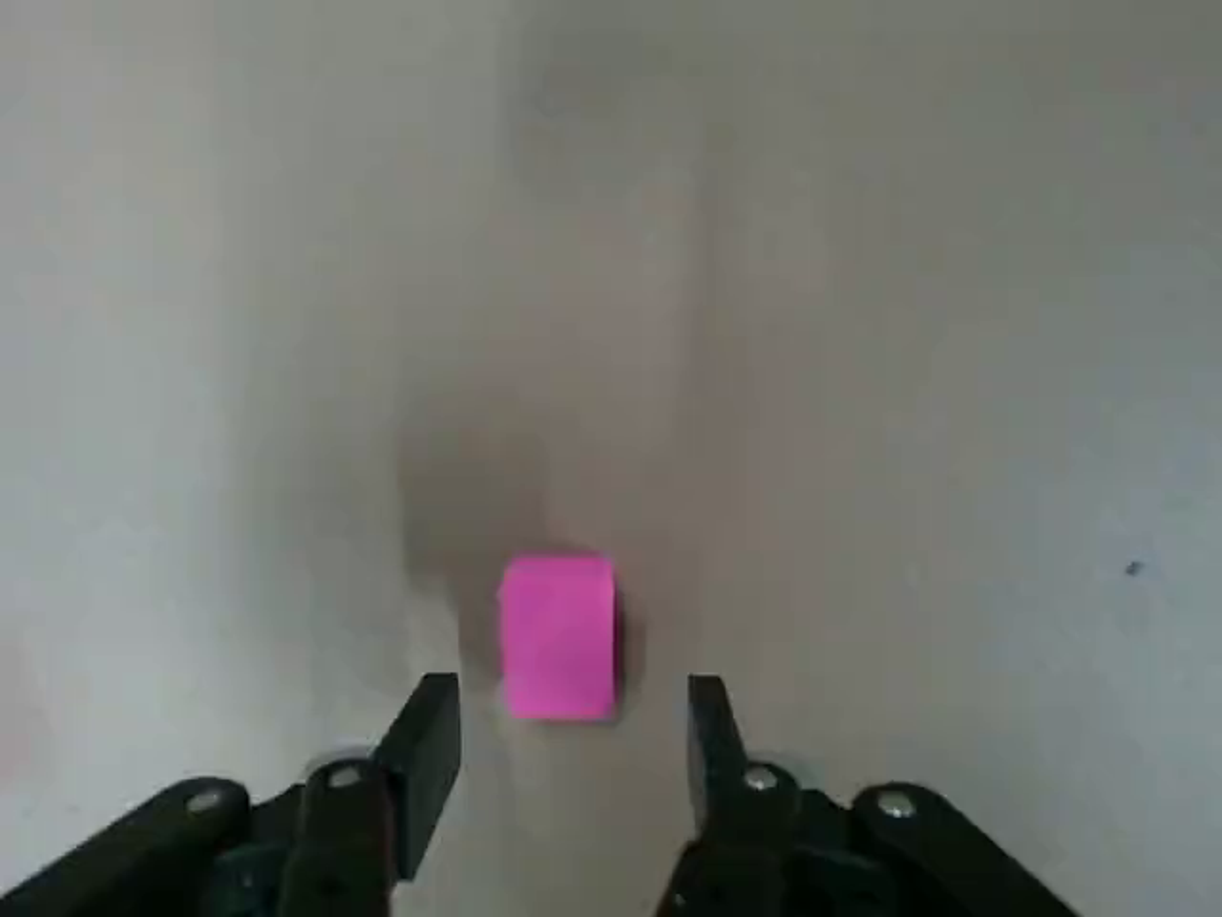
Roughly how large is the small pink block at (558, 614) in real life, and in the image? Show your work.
Physical size ~ 3.5 cm
Endpoints: (558, 556), (558, 719)
Apparent size = 719 - 556 = 163 px
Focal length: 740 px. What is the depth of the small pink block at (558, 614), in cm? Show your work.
Distance = focal length * physical size / apparent size = 740 * 3.5 / 163 = 15.9 cm
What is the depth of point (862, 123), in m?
0.148
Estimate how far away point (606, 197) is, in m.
0.151
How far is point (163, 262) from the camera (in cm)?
15.4
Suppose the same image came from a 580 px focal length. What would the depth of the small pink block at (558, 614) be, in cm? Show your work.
Distance = focal length * physical size / apparent size = 580 * 3.5 / 163 = 12.5 cm
